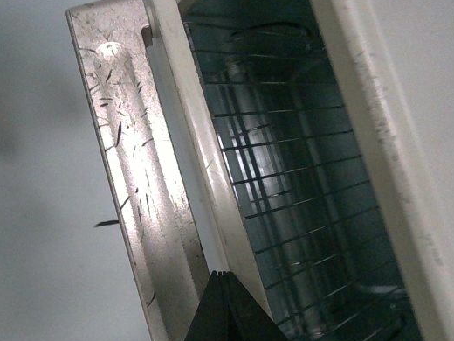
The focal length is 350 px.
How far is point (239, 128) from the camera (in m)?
0.295
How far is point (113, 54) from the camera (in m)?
0.112
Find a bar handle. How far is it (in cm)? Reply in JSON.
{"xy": [131, 188], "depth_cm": 10.7}
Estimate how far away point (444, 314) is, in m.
0.113
